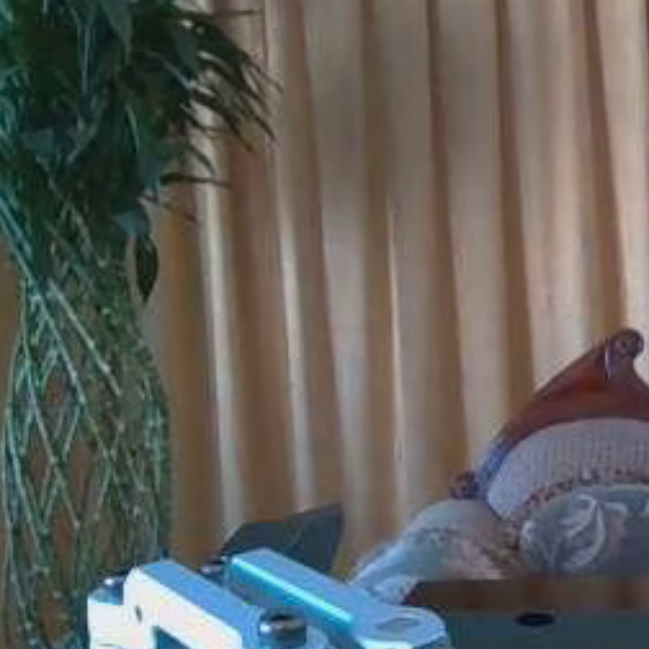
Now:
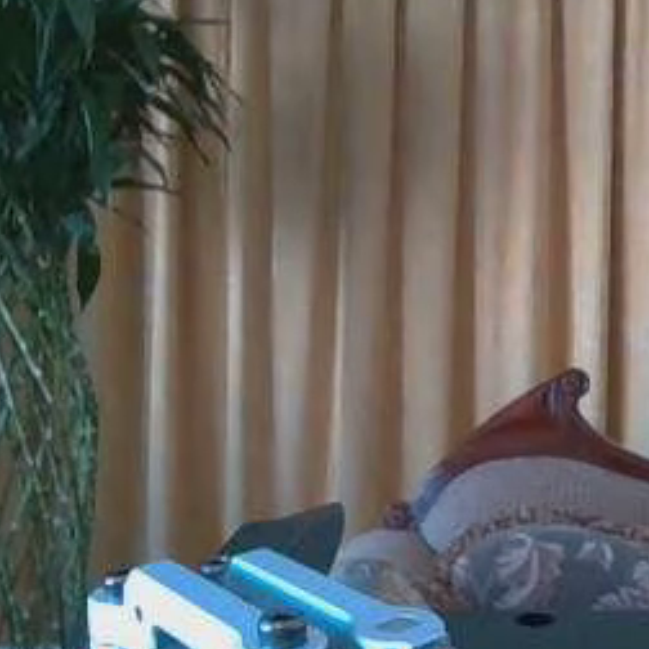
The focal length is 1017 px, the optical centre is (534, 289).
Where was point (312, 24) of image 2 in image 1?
[345, 7]
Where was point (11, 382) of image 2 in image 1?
[82, 379]
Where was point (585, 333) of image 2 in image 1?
[638, 293]
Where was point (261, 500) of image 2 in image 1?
[332, 480]
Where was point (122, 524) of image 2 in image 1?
[199, 509]
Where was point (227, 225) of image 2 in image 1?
[278, 213]
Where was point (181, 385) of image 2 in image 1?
[245, 372]
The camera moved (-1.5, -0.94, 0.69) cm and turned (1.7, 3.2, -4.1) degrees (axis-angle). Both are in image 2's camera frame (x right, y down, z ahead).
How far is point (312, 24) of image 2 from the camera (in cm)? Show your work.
In image 1: (345, 7)
Lens distortion: small
Corrected for the turn = (345, 7) rotated by (-1.7, -3.2, 4.1) degrees = (307, 21)
Parallax in x = 307 - 312 = -5 px, too small to triangulate
Depth by eye ≈ 246.5 cm
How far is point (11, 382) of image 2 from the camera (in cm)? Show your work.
In image 1: (82, 379)
Lens distortion: small
Corrected for the turn = (82, 379) rotated by (-1.7, -3.2, 4.1) degrees = (4, 377)
Parallax in x = 4 - 11 = -7 px, too small to triangulate
Depth by eye ≈ 176.9 cm
